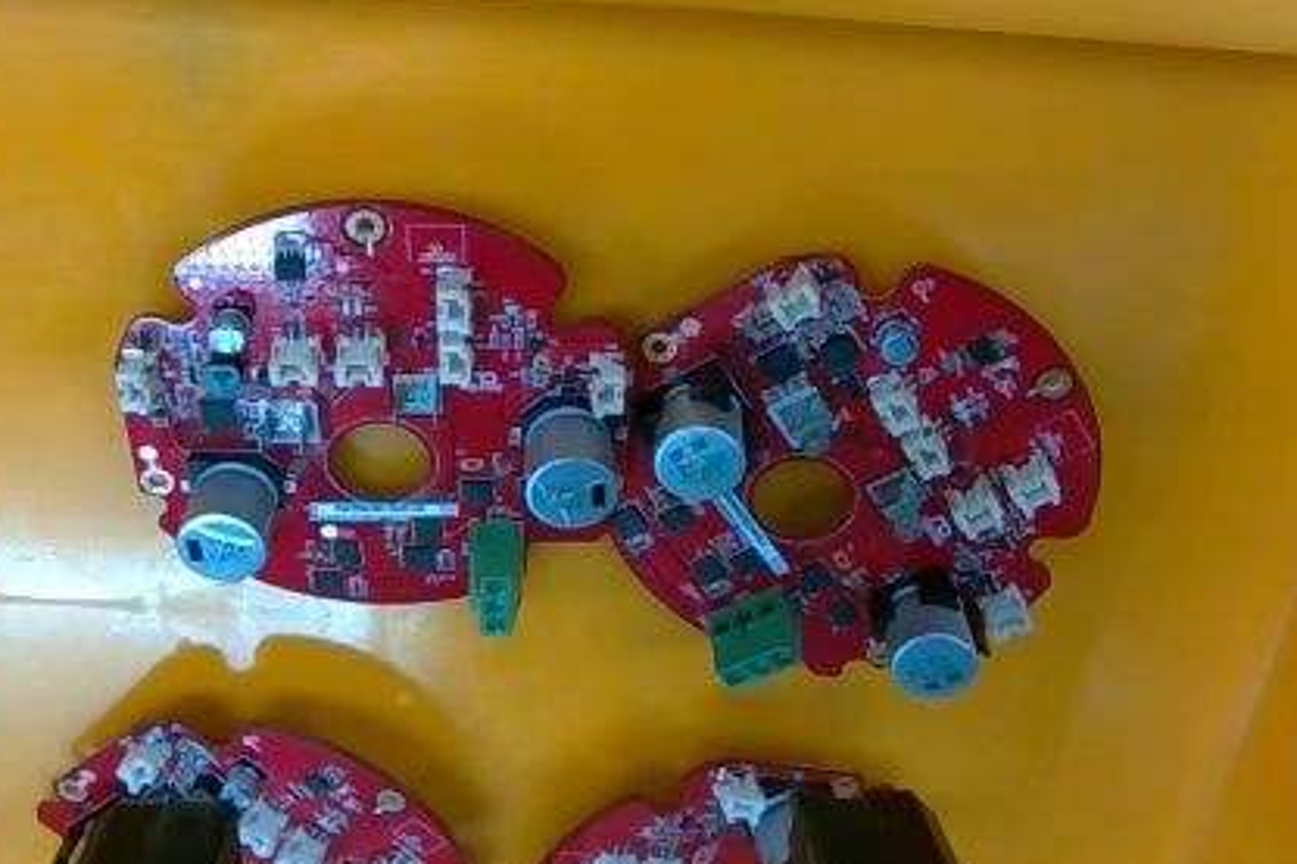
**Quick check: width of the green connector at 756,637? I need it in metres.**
0.016 metres

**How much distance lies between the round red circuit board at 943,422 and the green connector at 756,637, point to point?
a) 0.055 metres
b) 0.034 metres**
a) 0.055 metres

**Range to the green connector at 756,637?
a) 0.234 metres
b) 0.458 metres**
a) 0.234 metres

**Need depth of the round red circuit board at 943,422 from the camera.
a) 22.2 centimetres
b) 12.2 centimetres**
a) 22.2 centimetres

